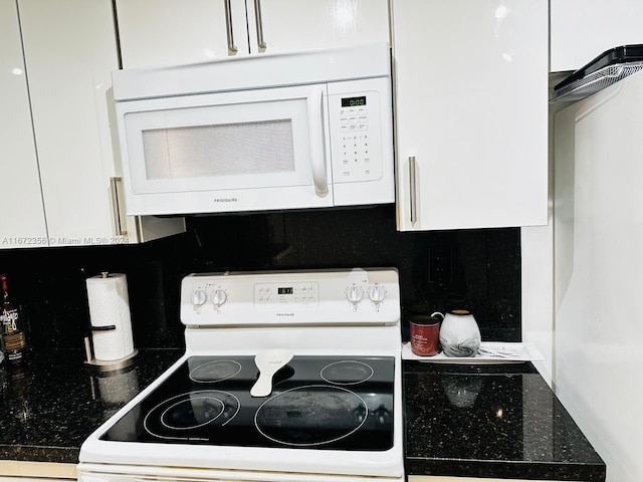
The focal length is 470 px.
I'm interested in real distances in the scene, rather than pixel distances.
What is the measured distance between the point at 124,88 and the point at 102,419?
2.84 feet

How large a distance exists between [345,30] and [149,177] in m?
0.65

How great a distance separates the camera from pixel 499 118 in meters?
1.18

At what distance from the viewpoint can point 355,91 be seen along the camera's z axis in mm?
1170

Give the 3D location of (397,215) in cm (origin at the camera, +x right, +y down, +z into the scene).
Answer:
(20, -7, 125)

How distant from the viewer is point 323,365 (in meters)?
1.44

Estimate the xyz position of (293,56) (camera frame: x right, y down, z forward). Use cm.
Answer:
(-7, -46, 118)

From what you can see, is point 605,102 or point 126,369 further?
point 126,369

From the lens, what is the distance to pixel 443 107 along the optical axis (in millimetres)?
1196

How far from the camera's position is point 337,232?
159 centimetres

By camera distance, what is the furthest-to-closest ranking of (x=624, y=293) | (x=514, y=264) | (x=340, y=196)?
(x=514, y=264) > (x=340, y=196) > (x=624, y=293)

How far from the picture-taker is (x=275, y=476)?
39.4 inches

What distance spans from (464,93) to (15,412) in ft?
4.82

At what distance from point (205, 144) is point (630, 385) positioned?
1.13 metres

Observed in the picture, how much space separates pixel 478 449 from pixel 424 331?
1.58 feet

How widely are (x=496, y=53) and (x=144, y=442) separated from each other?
1.25 meters

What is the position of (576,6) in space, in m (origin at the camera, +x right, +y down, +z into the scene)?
(0.61, -0.56, 1.13)

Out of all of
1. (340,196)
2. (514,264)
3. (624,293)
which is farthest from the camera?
(514,264)

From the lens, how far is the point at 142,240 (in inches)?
54.8

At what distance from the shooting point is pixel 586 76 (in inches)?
41.7

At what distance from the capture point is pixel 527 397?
123 centimetres

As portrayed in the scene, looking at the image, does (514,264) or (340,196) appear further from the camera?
(514,264)

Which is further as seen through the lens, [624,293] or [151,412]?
[151,412]
